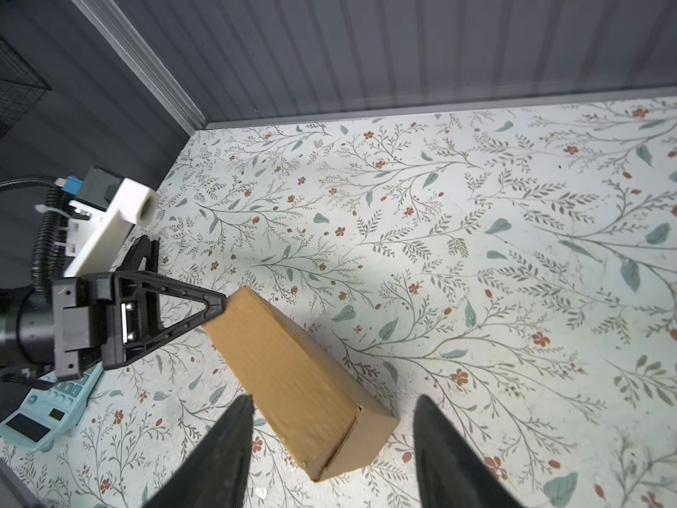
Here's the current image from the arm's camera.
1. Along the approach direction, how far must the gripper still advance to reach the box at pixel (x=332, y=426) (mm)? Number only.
51
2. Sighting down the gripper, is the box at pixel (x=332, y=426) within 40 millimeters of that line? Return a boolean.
false
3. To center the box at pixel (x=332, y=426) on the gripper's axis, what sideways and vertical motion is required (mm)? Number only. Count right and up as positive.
[2, -87]
